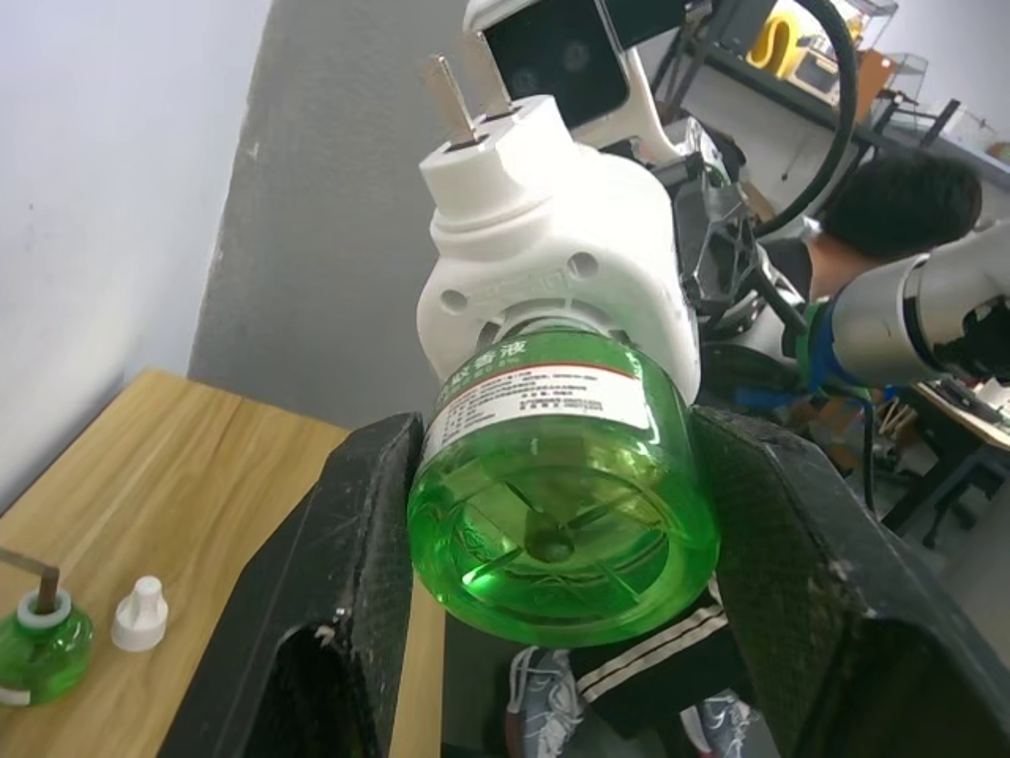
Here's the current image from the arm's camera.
Operator: Kindly provide the distance between the green liquid bottle and the small white cap. Measure in centimetres. Leave out the unit.
Robot: 34.6
Operator: Give me a length estimate for the small white cap. Measure in centimetres. Leave out the unit.
Robot: 4.5
